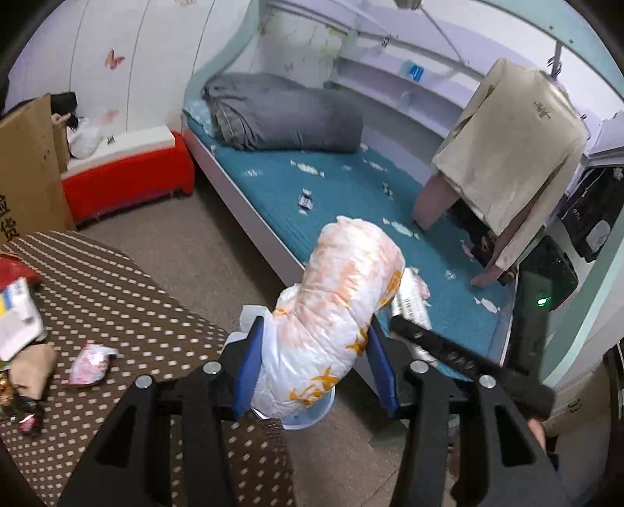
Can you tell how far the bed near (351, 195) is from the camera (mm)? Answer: 1026 mm.
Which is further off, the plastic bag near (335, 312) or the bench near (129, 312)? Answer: The bench.
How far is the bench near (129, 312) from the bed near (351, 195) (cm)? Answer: 98.3 cm.
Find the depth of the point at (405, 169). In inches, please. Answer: 60.8 in.
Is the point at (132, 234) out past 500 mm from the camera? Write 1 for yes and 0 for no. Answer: 1
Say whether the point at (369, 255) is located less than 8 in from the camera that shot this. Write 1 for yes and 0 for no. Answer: 1
